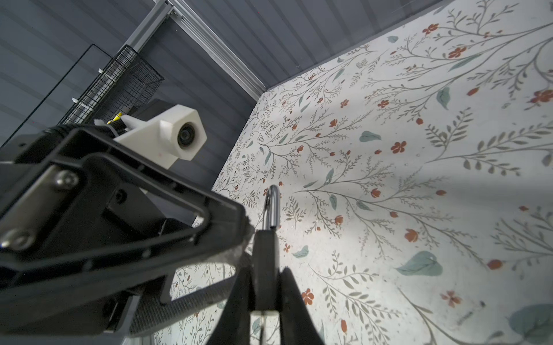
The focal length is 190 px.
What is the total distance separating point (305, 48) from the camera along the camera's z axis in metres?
0.520

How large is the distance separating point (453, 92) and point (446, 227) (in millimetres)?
149

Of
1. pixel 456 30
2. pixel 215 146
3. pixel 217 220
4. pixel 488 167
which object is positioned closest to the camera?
pixel 217 220

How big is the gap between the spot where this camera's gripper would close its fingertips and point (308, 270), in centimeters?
17.2

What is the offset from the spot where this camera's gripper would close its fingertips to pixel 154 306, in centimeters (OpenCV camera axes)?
(-6.4, 2.5, 1.9)

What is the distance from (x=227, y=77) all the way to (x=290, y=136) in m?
0.404

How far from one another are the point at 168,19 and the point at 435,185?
0.745m

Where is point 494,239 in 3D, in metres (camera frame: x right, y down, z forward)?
(0.172, 0.050, 0.146)

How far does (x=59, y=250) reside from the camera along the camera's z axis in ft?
0.214

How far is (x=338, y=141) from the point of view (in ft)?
1.030

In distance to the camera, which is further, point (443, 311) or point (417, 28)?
point (417, 28)

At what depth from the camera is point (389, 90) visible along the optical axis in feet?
0.944

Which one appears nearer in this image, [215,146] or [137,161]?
[137,161]

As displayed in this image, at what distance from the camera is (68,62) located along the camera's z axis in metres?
0.468

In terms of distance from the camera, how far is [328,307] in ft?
0.675

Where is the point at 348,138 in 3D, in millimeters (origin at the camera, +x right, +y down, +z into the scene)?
(127, -44, 302)

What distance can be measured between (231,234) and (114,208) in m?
0.074

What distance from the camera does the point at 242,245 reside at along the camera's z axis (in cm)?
7.1

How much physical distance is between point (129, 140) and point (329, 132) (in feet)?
0.965

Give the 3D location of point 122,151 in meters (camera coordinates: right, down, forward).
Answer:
(-0.060, -0.007, 0.081)

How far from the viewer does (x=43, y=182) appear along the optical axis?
6.7cm

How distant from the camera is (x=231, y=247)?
69mm

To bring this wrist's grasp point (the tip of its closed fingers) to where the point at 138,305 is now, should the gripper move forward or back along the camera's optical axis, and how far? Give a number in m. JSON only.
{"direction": "forward", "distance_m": 0.020}

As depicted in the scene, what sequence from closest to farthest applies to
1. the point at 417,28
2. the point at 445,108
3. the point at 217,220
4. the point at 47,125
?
the point at 217,220 < the point at 445,108 < the point at 417,28 < the point at 47,125

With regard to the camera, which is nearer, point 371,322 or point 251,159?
point 371,322

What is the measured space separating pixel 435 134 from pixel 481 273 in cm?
13.0

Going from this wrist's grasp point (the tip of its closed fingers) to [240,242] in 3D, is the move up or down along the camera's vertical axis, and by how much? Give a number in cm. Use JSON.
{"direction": "up", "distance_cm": 2.5}
